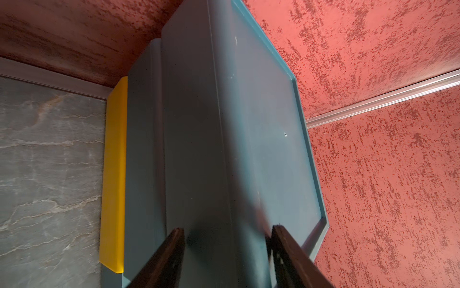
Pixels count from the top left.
Say the depth of the yellow strip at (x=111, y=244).
(A) 12.0 cm
(B) 23.6 cm
(C) 16.8 cm
(D) 8.5 cm
(C) 16.8 cm

Is the yellow strip higher or lower than the gripper's aim point in the wrist camera, and by what distance?
(A) up: 7.7 cm
(B) down: 7.7 cm
(B) down: 7.7 cm

Say whether the arm needs to shift left or right to align with the yellow strip.
(A) left
(B) right
(A) left

